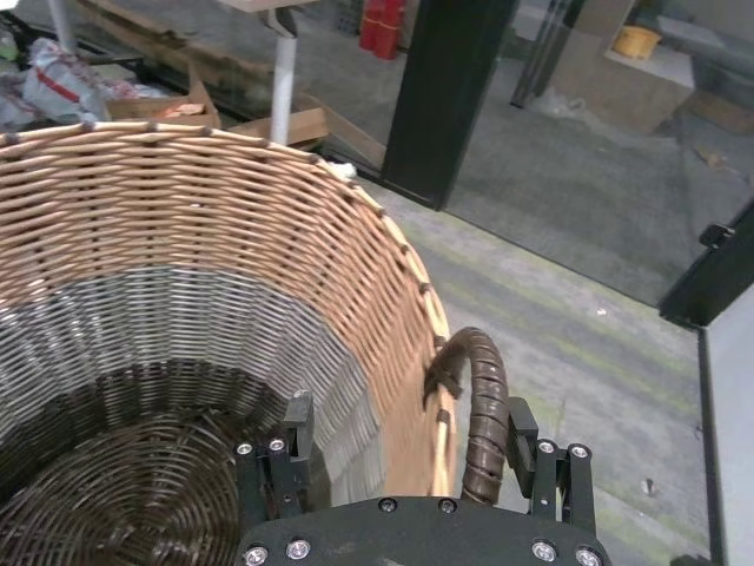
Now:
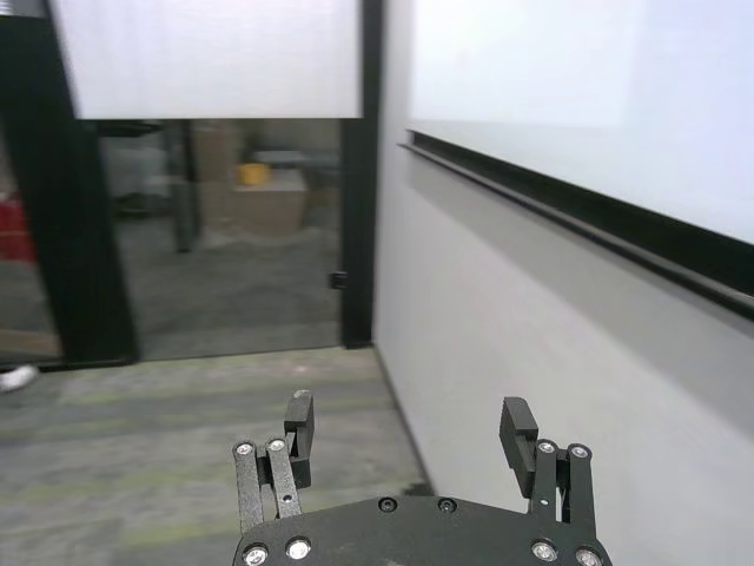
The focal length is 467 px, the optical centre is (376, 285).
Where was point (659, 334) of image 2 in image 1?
out of view
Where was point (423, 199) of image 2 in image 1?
out of view
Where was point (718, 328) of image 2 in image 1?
out of view
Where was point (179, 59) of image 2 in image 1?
out of view
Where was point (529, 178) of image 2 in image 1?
out of view
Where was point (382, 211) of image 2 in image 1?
out of view
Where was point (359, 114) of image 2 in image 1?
out of view
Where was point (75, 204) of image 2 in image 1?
out of view
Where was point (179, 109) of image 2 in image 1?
out of view
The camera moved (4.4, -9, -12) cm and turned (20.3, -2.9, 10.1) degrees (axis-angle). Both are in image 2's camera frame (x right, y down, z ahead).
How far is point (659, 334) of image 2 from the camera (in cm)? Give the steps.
Match in image 1: out of view, so can't triangulate
Estimated depth ≈ 54.0 cm
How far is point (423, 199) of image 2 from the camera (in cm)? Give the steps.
Match in image 1: out of view, so can't triangulate
Estimated depth ≈ 132.3 cm
